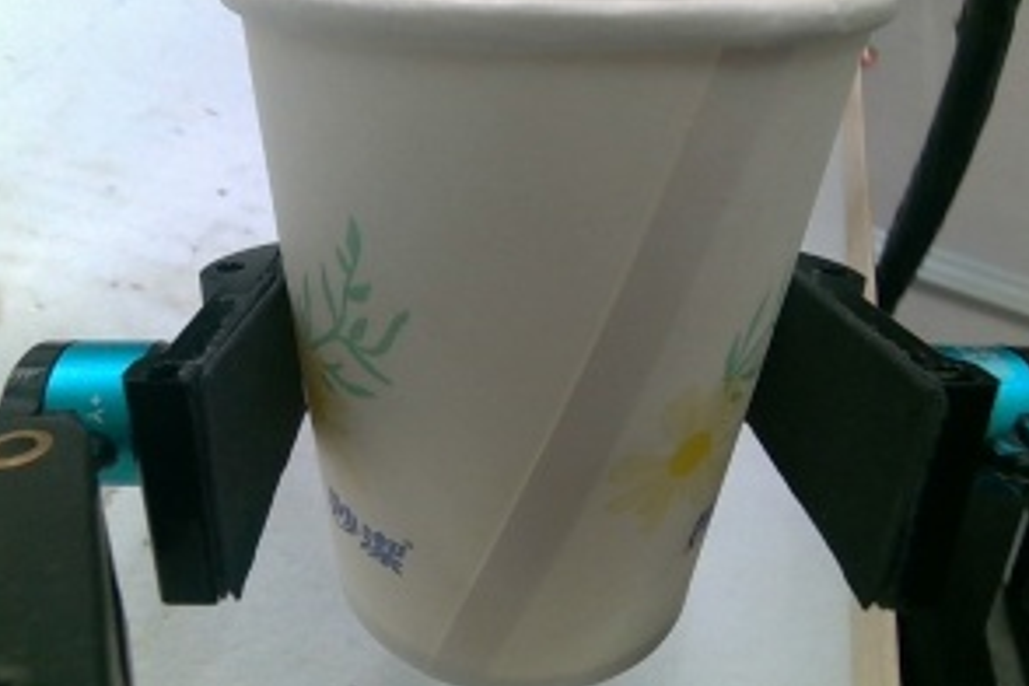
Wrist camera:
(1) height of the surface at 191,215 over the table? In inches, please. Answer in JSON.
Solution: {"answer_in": 0.0}
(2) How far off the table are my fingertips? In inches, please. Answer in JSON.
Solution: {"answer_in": 3.2}
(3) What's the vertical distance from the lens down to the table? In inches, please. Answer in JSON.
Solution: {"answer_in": 6.6}
